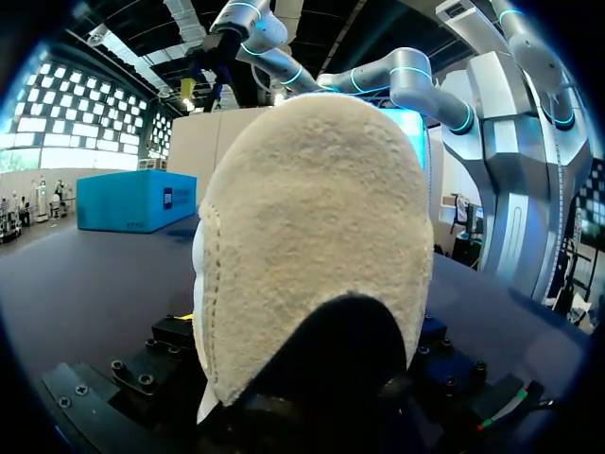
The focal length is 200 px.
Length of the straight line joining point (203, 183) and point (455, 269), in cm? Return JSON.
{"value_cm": 258.1}

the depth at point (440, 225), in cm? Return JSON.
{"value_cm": 246.4}

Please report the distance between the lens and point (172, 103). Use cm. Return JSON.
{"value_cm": 408.3}

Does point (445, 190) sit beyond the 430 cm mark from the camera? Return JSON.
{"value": false}

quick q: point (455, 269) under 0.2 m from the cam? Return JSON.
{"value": false}

